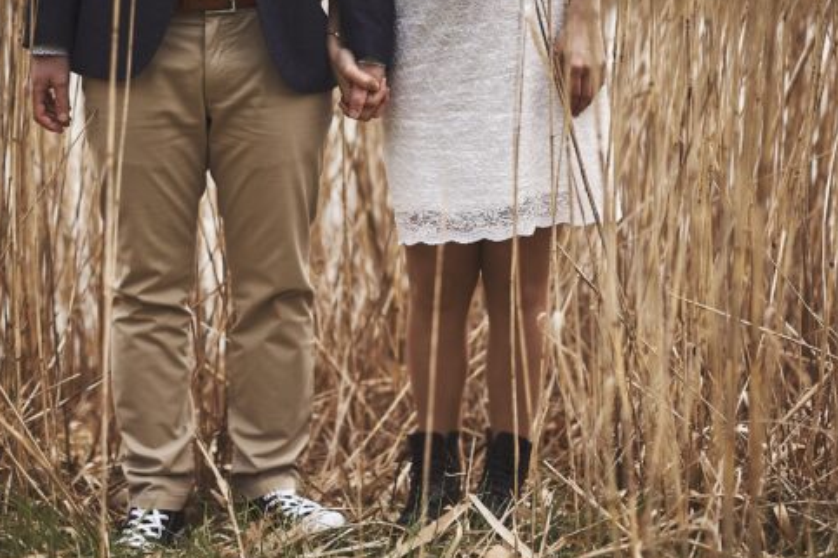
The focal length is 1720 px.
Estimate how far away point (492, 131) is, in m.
3.299
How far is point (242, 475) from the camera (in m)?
3.597
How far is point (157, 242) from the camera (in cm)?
343.3
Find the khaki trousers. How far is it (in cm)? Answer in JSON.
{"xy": [261, 233], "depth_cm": 348.2}
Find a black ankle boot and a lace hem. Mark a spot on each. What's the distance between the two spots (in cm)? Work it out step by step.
Black ankle boot: pixel (505, 471), depth: about 344.6 cm
Lace hem: pixel (489, 221), depth: about 330.4 cm
Gap in the image plane: about 50.4 cm
Depth gap = 344.6 - 330.4 = 14.2 cm
Straight-line distance = sqrt(gap in the image plane^2 + depth gap^2) = sqrt(50.4^2 + 14.2^2) = 52.4 cm
